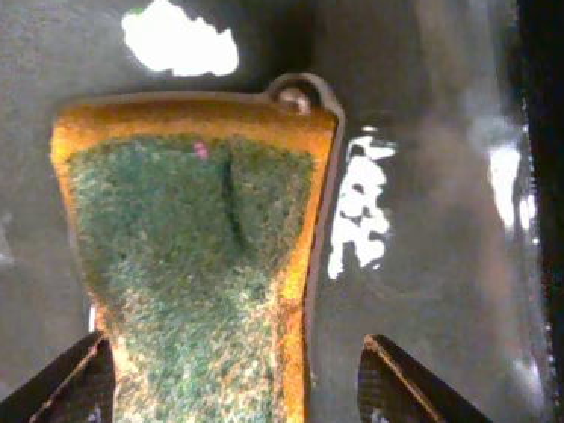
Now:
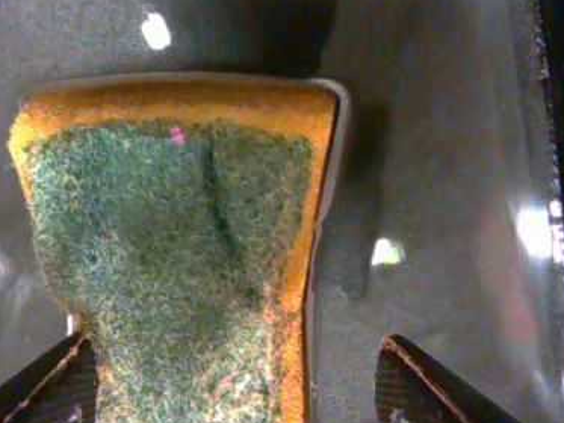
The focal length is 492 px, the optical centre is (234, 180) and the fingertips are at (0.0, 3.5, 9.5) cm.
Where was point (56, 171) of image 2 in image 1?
[96, 180]
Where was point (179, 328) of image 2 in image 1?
[198, 318]
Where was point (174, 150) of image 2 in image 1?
[197, 162]
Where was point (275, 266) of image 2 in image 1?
[280, 264]
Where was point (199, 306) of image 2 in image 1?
[215, 298]
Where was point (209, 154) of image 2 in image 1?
[227, 167]
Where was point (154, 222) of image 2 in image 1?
[178, 225]
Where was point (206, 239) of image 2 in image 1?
[223, 240]
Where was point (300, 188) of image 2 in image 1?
[303, 196]
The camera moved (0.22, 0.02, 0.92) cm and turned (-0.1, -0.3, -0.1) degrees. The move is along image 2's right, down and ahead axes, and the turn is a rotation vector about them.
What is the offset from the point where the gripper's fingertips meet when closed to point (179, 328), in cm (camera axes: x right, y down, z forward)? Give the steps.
Same point in image 1: (198, 318)
Lens distortion: small, but the shift is too small to rely on once the turn is undone
Depth by eye ≈ 9.5 cm
Right of the camera = (x - centre x) · depth / focal length = (179 - 234) · 9.5 / 492 = -1.1 cm
Down from the camera = (y - centre y) · depth / focal length = (328 - 180) · 9.5 / 492 = 2.9 cm
Offset = (right, down, depth) - fingertips = (-1.1, 2.9, 9.5) - (0.0, 3.5, 9.5) = (-1.1, -0.6, 0.0) cm
If I closed now, would that point be between the fingertips? yes
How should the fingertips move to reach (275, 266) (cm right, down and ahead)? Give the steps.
Same point in image 1: (280, 264)
Lens distortion: small
Corrected for the turn = (280, 264) rotated by (0.1, 0.3, 0.1) degrees = (282, 263)
Shift in x = 282 - 275 = 7 px, too small to triangulate
Depth by eye ≈ 9.2 cm
Right of the camera = (x - centre x) · depth / focal length = (275 - 234) · 9.2 / 492 = 0.8 cm
Down from the camera = (y - centre y) · depth / focal length = (266 - 180) · 9.2 / 492 = 1.6 cm
Offset = (right, down, depth) - fingertips = (0.8, 1.6, 9.2) - (0.0, 3.5, 9.5) = (0.8, -1.9, -0.3) cm
If I closed now, would that point be between the fingertips? no
